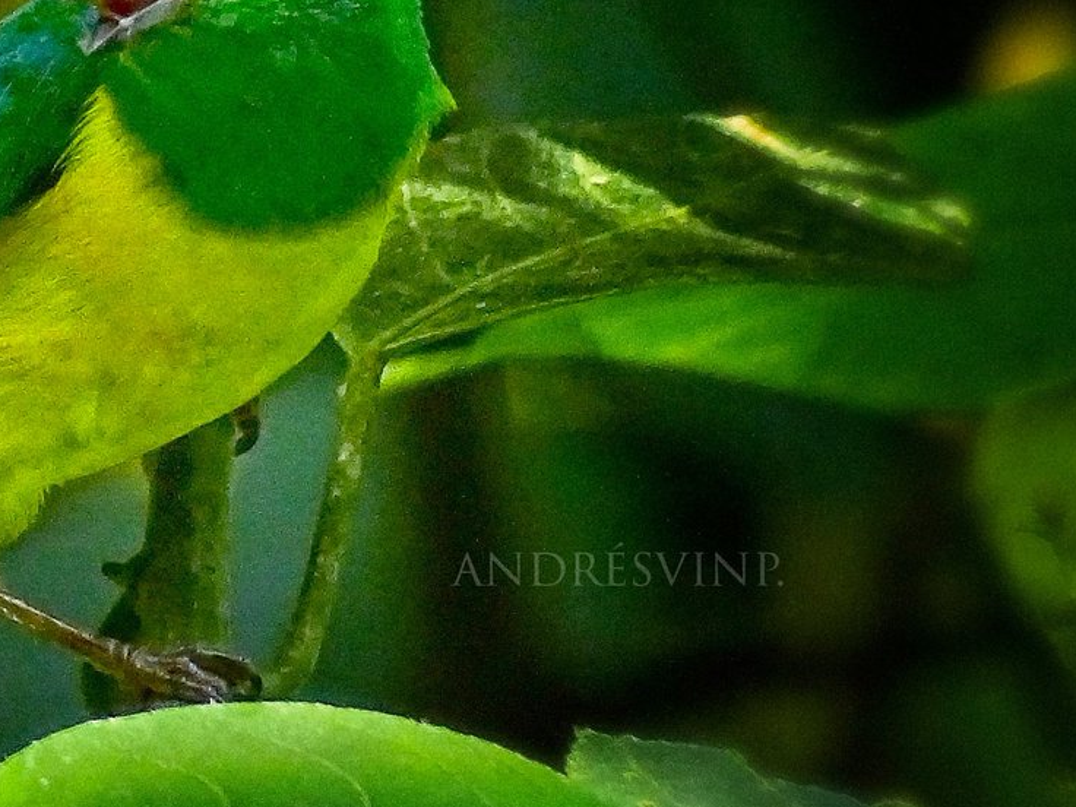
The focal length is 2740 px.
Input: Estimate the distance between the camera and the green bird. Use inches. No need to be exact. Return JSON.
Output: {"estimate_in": 10}
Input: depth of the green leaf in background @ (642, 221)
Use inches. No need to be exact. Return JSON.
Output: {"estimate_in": 10}
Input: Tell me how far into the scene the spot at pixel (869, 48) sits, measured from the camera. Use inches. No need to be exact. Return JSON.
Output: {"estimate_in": 10}
